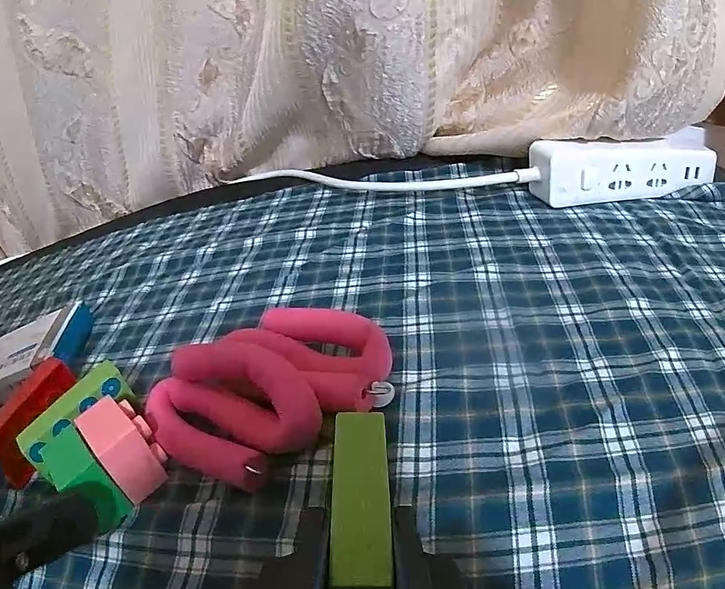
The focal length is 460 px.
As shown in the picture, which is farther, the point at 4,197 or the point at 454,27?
the point at 4,197

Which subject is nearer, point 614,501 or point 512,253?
point 614,501

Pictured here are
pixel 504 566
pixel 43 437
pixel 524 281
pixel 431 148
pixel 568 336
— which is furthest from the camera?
pixel 431 148

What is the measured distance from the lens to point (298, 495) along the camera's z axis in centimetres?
14.7

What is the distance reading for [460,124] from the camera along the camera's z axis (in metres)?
0.369

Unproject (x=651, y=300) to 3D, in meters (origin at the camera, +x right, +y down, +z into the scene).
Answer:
(0.150, -0.005, 0.207)

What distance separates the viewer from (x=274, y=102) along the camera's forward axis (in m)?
0.374

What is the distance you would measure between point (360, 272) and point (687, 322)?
0.182 m

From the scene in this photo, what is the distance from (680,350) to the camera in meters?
0.175

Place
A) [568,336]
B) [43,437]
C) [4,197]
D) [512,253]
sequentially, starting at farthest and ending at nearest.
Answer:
[4,197] > [512,253] > [568,336] > [43,437]

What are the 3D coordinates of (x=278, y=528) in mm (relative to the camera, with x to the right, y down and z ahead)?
(-29, 77, 137)

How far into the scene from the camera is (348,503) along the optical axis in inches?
4.19

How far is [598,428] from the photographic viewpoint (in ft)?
0.488

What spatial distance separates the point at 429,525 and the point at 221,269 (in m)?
0.228

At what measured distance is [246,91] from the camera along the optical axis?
0.380 meters

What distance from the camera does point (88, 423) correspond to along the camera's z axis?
0.152 meters

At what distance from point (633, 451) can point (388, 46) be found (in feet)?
0.983

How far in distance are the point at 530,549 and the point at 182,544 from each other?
0.119m

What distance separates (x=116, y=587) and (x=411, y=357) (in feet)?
0.503

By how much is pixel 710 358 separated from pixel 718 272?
0.094 meters

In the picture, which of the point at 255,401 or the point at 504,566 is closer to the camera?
the point at 504,566

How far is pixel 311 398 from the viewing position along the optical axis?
0.157m

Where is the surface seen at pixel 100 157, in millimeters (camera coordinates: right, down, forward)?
(-280, -166, 429)
